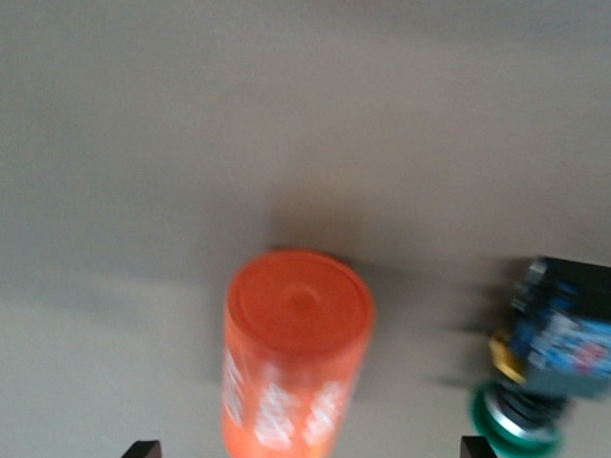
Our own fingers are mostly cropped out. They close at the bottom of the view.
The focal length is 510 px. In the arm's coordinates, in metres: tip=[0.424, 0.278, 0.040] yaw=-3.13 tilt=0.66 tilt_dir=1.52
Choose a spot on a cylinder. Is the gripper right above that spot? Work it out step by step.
Cylinder: at (297, 364)
Spot straight below the gripper: (316, 430)
Error right in the picture ≈ -0.004 m
Error up in the picture ≈ 0.035 m
Picture right, in the arm's axes = (cos(yaw), sin(yaw)) = (cos(-3.13), sin(-3.13)) = (-1.000, -0.012)
Picture up, in the arm's axes = (-sin(yaw), cos(yaw)) = (0.012, -1.000)
Move = error right · picture right + error up · picture up = -0.004 · (-1.000, -0.012) + 0.035 · (0.012, -1.000) = (0.004, -0.035) m
Target = tip + move = (0.424, 0.278) + (0.004, -0.035) = (0.428, 0.243) m
Length of the move = √(0.004² + (-0.035)²) = 0.035 m
Lined up (within 0.02 m)? 0.035 ≥ 0.02, so no
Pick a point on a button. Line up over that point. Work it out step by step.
Button: at (564, 359)
Spot straight below the gripper: (316, 430)
Error right in the picture ≈ 0.080 m
Error up in the picture ≈ 0.021 m
Picture right, in the arm's axes = (cos(yaw), sin(yaw)) = (cos(-3.13), sin(-3.13)) = (-1.000, -0.012)
Picture up, in the arm's axes = (-sin(yaw), cos(yaw)) = (0.012, -1.000)
Move = error right · picture right + error up · picture up = 0.080 · (-1.000, -0.012) + 0.021 · (0.012, -1.000) = (-0.080, -0.022) m
Target = tip + move = (0.424, 0.278) + (-0.080, -0.022) = (0.344, 0.256) m
Length of the move = √((-0.080)² + (-0.022)²) = 0.083 m
Already lined up (within 0.02 m)? 0.083 ≥ 0.02, so no
